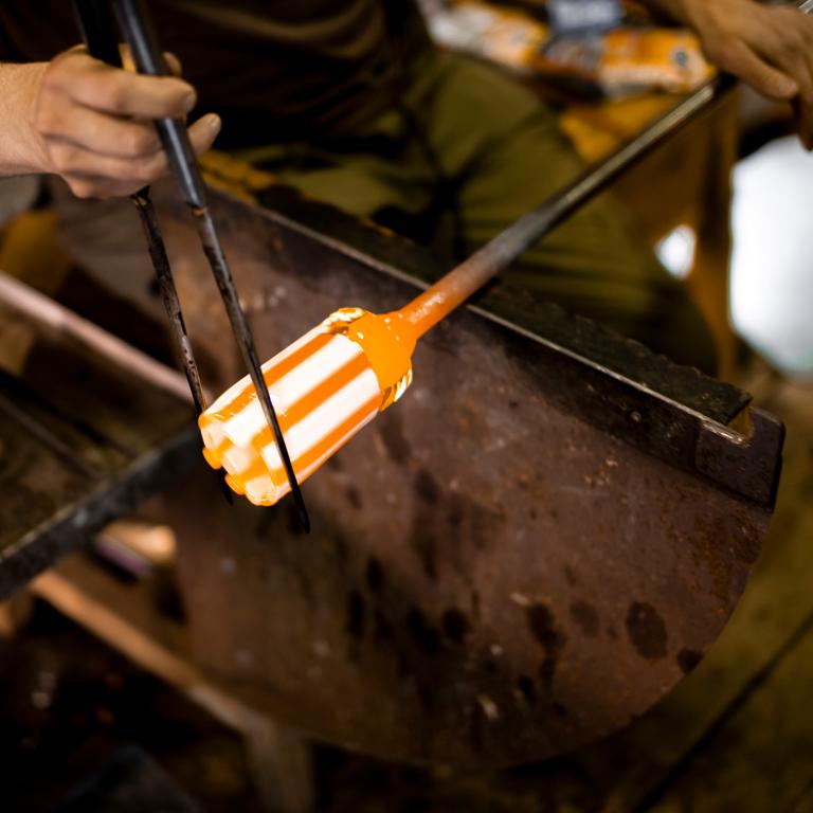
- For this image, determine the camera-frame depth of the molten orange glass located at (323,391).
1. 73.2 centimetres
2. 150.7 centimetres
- 1
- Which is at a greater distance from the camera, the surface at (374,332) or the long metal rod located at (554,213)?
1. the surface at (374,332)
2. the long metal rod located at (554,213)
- 2
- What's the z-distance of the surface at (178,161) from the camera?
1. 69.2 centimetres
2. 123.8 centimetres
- 1
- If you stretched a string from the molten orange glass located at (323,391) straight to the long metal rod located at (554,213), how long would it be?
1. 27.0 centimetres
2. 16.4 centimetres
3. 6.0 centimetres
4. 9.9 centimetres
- 1
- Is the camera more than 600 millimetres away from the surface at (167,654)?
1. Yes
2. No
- 1
